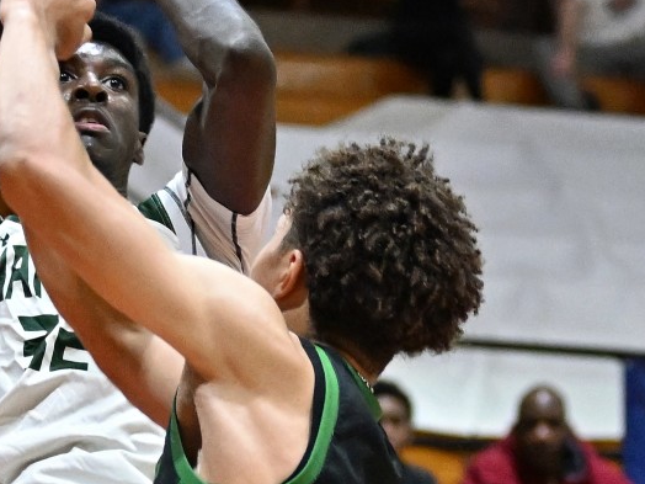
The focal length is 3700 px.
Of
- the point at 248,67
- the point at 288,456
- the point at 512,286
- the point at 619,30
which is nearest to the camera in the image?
the point at 288,456

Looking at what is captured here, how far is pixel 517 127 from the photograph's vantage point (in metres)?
16.9

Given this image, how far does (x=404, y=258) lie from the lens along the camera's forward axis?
172 inches

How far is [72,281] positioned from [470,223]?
0.54 metres

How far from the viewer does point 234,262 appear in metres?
5.80

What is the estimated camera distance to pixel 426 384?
47.6 feet

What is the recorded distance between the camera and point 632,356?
46.0ft

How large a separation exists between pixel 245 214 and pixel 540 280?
9.85m

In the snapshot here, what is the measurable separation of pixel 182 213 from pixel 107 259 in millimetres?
1536

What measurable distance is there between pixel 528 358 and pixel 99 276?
1062cm

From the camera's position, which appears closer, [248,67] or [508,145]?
[248,67]

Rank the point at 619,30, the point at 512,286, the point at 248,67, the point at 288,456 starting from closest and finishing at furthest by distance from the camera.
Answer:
the point at 288,456
the point at 248,67
the point at 512,286
the point at 619,30

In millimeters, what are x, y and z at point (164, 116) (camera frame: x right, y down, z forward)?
(-635, -504, 14828)

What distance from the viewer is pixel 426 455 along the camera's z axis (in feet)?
46.3

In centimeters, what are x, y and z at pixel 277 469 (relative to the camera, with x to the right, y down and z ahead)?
(-5, 26, 421)

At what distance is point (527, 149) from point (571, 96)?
1.46m

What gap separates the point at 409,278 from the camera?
438cm

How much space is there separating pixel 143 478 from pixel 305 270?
1.11 metres

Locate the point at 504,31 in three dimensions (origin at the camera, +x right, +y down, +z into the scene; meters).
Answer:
(1.00, -1.16, 20.36)

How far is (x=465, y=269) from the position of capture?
14.6 ft

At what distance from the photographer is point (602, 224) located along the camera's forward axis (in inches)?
639

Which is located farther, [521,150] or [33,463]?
[521,150]

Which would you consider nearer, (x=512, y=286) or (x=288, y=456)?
(x=288, y=456)
